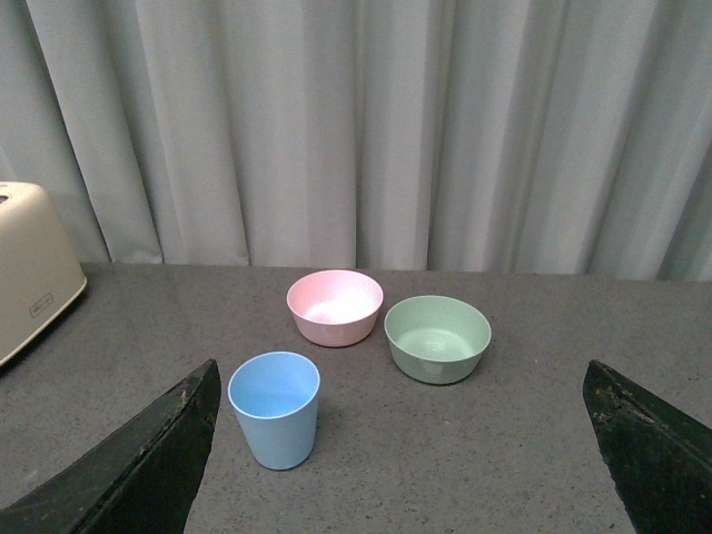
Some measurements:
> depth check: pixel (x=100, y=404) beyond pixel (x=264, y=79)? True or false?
false
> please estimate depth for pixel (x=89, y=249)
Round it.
around 28 in
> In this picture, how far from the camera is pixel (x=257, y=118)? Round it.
around 23 in
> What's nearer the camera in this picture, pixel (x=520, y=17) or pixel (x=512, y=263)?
pixel (x=520, y=17)
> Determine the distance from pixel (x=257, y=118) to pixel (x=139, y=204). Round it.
around 9 in
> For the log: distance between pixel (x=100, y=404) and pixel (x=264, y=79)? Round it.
around 17 in
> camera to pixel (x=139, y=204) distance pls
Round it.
around 26 in
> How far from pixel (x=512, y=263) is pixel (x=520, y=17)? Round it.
around 14 in
